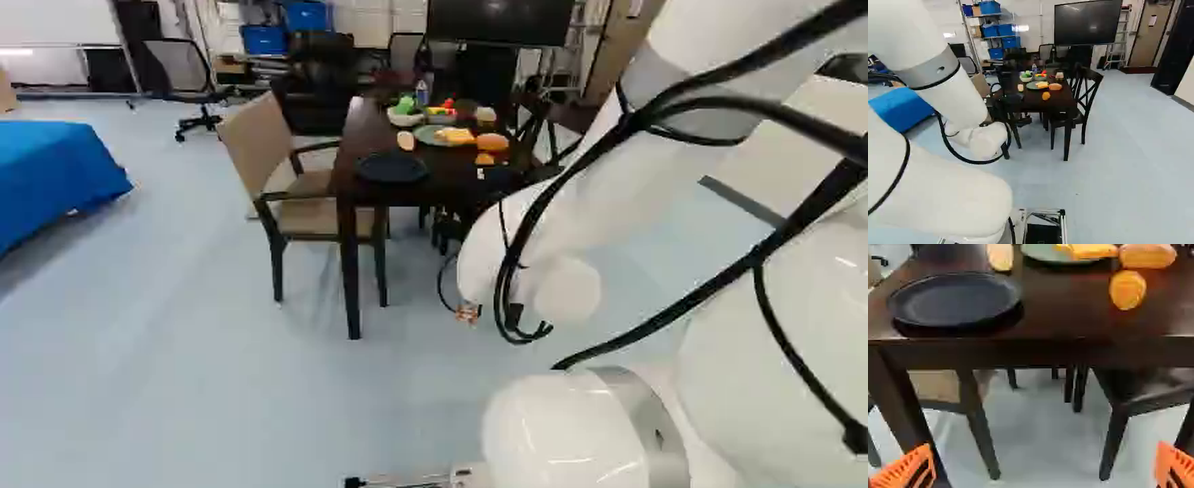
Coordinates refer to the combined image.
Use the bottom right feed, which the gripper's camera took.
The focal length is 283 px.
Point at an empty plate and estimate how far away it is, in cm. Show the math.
Pixel: (957, 301)
Edges: (887, 304), (1020, 298)
Size in the image = sqrt((1020 - 887)^2 + (304 - 298)^2) = 133 px
True size ≈ 23.7 cm
Distance from the camera = focal length * true size / size in the image = 283 * 23.7 / 133 = 50.4 cm
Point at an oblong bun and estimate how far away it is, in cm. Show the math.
Pixel: (1149, 253)
Edges: (1118, 253), (1176, 253)
Size in the image = 1176 - 1118 = 58 px
True size ≈ 13.3 cm
Distance from the camera = focal length * true size / size in the image = 283 * 13.3 / 58 = 64.9 cm
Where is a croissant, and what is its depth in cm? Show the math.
Pixel: (1128, 289)
Edges: (1109, 290), (1146, 290)
Size in the image = 1146 - 1109 = 37 px
True size ≈ 6.7 cm
Distance from the camera = focal length * true size / size in the image = 283 * 6.7 / 37 = 51.2 cm
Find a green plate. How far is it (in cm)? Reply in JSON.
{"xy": [1038, 251], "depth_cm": 76.5}
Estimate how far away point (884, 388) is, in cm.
52.4
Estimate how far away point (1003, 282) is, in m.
0.592
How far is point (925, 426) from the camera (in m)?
0.665
